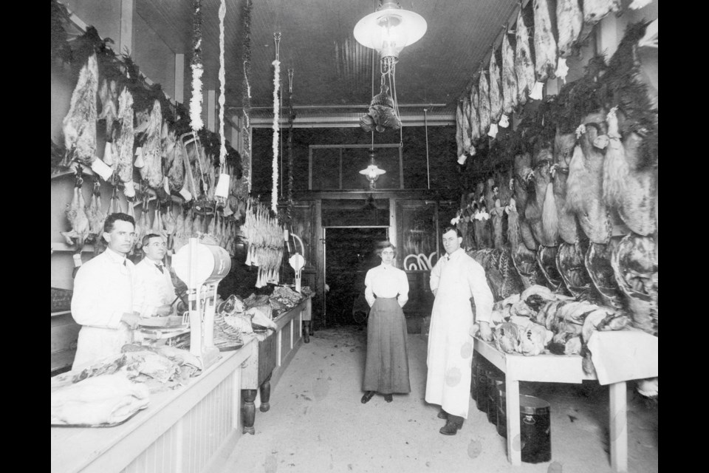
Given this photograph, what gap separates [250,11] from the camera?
490 centimetres

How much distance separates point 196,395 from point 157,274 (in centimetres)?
195

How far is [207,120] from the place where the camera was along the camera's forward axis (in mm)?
7531

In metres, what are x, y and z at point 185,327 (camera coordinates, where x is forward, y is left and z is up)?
(2.91, 1.27, -0.68)

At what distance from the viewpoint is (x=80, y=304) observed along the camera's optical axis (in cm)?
274

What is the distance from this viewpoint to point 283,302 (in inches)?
221

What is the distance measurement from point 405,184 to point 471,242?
2531 mm

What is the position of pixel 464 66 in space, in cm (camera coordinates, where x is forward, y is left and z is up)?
(670, -191, 295)

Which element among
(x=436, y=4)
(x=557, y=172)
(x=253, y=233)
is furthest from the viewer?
(x=253, y=233)

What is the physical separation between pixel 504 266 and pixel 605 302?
205 centimetres

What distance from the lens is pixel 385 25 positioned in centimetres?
340

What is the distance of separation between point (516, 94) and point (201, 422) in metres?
4.79

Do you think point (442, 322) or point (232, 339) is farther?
point (442, 322)

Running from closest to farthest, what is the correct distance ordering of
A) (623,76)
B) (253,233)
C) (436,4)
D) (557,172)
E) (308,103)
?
(623,76) → (557,172) → (436,4) → (253,233) → (308,103)

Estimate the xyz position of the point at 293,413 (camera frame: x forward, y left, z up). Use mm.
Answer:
(4148, 654, -1897)

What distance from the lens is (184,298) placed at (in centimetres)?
410

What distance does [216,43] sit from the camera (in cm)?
598

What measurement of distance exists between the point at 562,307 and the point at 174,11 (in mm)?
6023

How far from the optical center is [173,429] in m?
2.12

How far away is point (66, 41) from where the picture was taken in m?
3.15

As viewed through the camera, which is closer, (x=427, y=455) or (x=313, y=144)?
(x=427, y=455)

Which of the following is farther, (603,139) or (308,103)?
(308,103)

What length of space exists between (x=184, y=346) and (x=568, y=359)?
2947 mm
